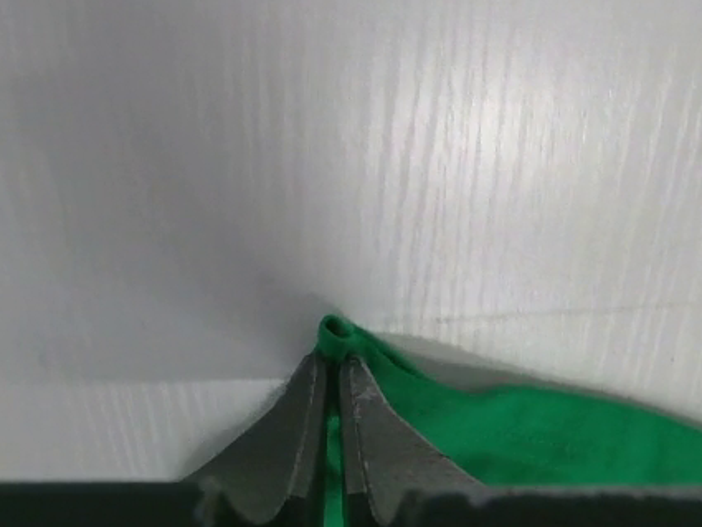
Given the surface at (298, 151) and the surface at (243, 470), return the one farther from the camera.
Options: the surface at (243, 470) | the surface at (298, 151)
the surface at (298, 151)
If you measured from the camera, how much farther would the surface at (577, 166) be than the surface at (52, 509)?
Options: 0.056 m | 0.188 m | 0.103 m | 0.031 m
0.103 m
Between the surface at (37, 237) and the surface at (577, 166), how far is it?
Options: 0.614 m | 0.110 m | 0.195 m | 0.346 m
0.110 m
